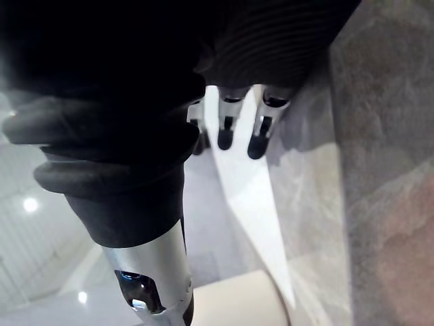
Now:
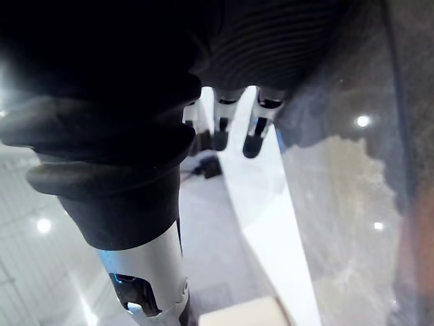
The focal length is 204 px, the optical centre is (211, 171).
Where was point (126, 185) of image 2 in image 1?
on the gripper
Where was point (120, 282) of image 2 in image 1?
on the gripper
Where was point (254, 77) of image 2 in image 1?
on the gripper
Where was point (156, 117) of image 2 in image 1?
on the gripper
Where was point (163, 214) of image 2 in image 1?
on the gripper
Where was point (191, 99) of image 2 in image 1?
on the gripper
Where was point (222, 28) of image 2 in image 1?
on the gripper
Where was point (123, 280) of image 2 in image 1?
on the gripper
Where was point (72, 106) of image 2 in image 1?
on the gripper
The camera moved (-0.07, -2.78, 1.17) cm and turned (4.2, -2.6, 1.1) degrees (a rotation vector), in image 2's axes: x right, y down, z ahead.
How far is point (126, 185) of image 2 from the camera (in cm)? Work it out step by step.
Match in image 1: it moves with the camera, so can't triangulate
Depth ≈ 6.0 cm
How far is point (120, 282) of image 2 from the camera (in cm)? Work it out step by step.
Match in image 1: it moves with the camera, so can't triangulate
Depth ≈ 8.3 cm
